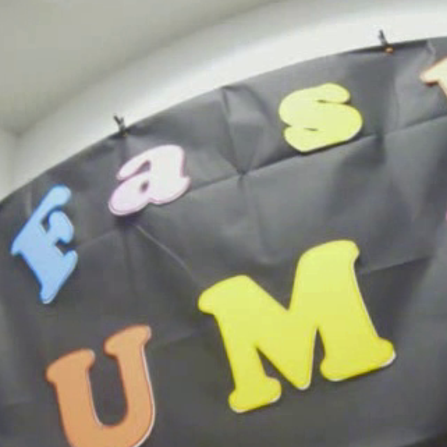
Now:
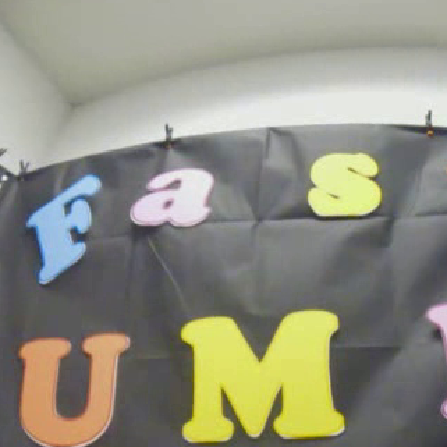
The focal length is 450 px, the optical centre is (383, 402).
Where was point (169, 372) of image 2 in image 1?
[198, 348]
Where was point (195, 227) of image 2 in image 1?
[179, 199]
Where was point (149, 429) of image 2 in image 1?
[196, 411]
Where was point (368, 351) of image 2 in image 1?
[397, 269]
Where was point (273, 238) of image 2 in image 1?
[263, 186]
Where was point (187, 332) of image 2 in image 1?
[204, 302]
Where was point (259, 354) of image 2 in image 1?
[285, 302]
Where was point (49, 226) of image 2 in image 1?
[34, 246]
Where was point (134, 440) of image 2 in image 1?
[184, 427]
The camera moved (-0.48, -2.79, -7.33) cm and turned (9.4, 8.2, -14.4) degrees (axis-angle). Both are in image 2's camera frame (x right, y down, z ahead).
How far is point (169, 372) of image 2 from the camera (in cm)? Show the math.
Same point in image 1: (198, 348)
Lens distortion: too large to triangulate
Estimated depth ≈ 90.3 cm
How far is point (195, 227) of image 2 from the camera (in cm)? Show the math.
Same point in image 1: (179, 199)
Lens distortion: too large to triangulate
Estimated depth ≈ 95.4 cm
